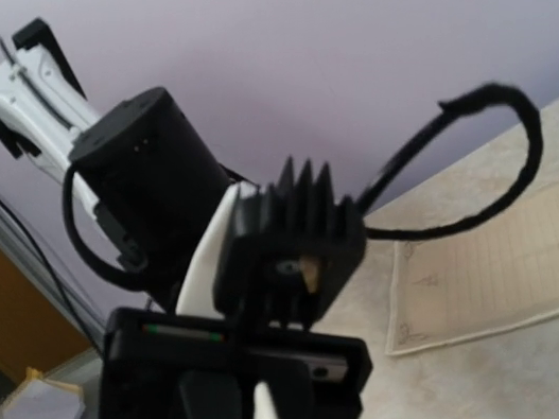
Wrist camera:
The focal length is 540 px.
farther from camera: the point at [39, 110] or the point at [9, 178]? the point at [9, 178]
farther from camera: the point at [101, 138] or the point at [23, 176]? the point at [23, 176]
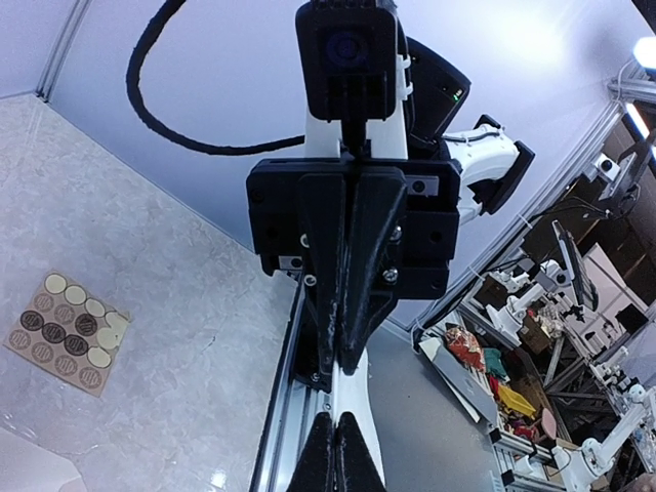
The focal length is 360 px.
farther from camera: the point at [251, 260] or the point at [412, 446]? the point at [251, 260]
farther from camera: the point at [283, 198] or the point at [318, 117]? the point at [283, 198]
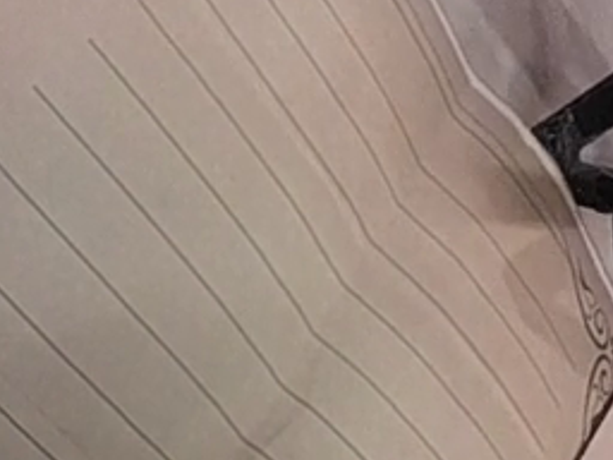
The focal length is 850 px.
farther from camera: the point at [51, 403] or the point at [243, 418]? the point at [243, 418]
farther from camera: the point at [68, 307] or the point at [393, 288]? the point at [393, 288]
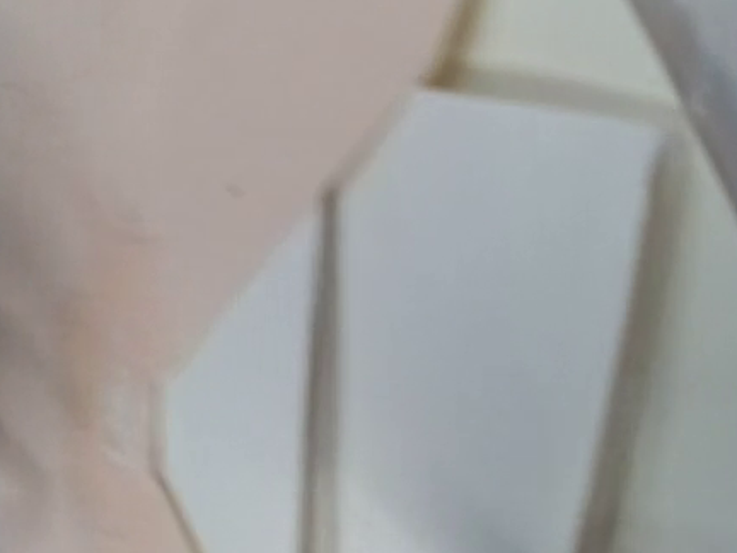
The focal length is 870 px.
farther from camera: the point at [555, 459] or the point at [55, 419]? the point at [55, 419]
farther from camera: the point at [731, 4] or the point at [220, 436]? the point at [220, 436]
